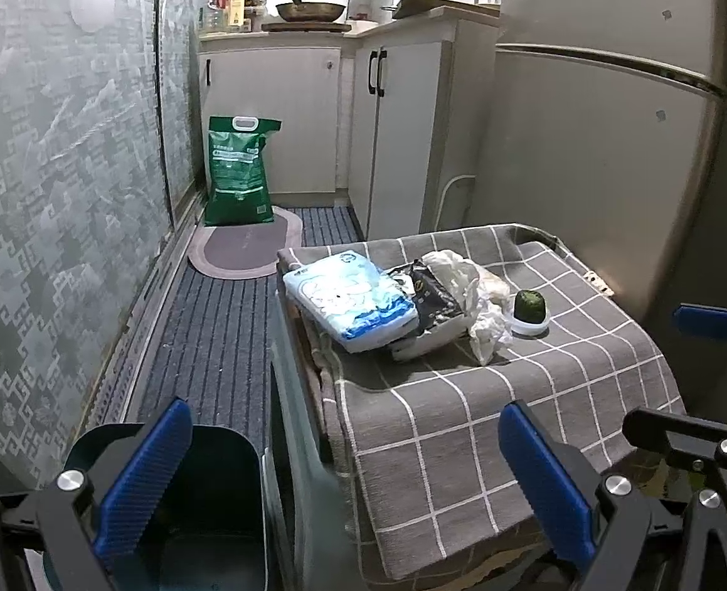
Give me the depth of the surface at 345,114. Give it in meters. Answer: 1.386 m
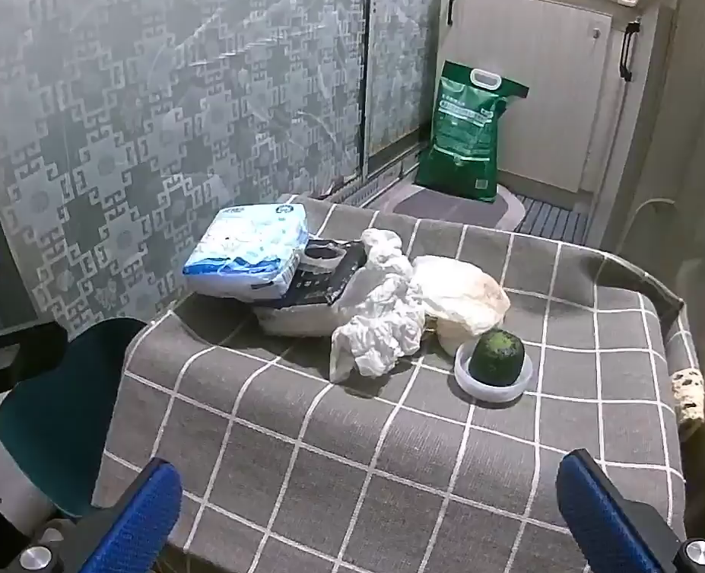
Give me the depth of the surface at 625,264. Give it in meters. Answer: 0.272 m
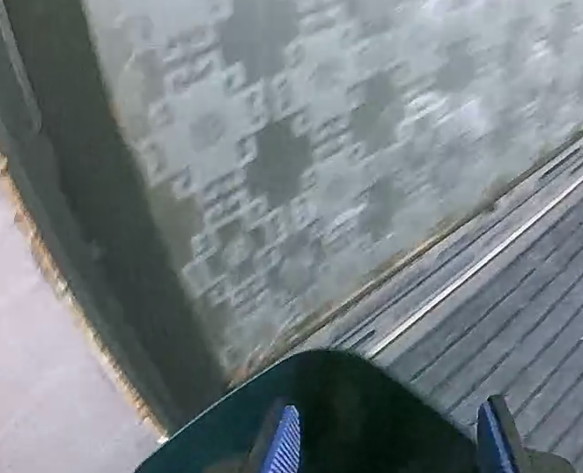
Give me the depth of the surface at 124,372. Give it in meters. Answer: 0.410 m
